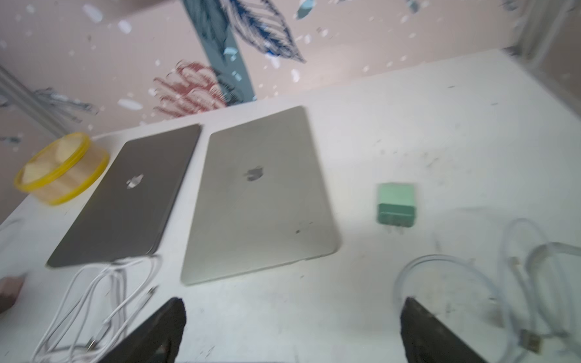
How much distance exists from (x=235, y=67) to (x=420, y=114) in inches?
16.47

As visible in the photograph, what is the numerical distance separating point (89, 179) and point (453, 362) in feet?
2.191

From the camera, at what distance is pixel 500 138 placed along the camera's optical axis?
31.6 centimetres

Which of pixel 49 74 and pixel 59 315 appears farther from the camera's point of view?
pixel 49 74

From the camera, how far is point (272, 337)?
23.6cm

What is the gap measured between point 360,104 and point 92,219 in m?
0.553

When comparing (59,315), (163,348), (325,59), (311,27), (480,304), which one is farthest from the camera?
(325,59)

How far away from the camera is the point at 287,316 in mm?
245

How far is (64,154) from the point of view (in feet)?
1.591

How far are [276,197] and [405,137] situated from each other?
230 millimetres

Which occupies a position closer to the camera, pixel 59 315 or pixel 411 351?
pixel 411 351

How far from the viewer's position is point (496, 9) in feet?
1.427

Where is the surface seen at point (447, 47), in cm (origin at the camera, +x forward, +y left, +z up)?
(48.1, -34.0, 27.1)

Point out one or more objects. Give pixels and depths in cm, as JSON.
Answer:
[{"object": "green charger brick", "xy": [395, 204], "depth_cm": 26.7}]

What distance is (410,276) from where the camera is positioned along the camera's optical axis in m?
0.240

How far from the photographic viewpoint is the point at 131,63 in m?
0.540

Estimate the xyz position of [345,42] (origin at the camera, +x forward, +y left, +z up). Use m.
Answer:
(0.491, -0.122, 0.287)

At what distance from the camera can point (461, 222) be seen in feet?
0.859
